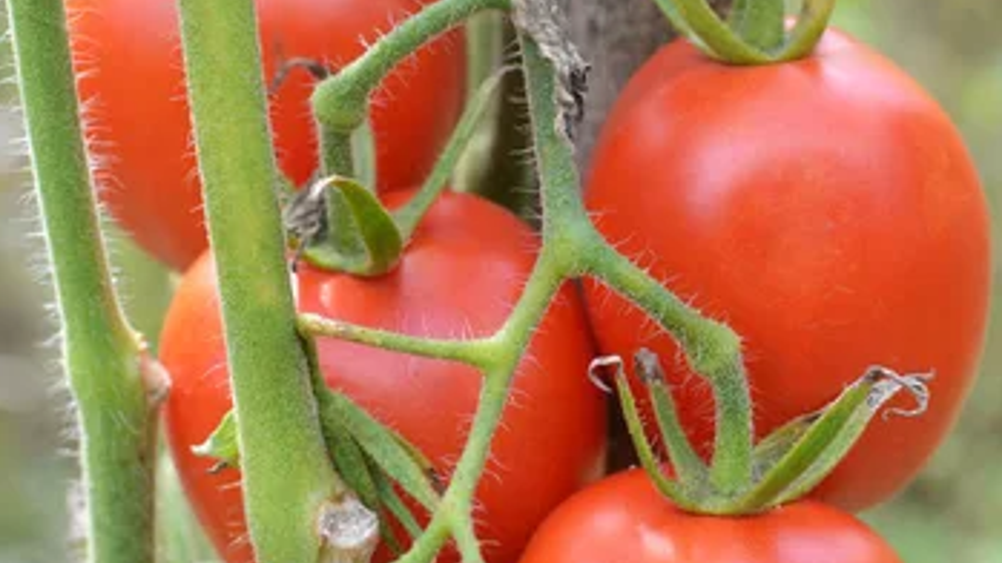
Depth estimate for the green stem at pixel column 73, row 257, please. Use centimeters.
~41.2cm.

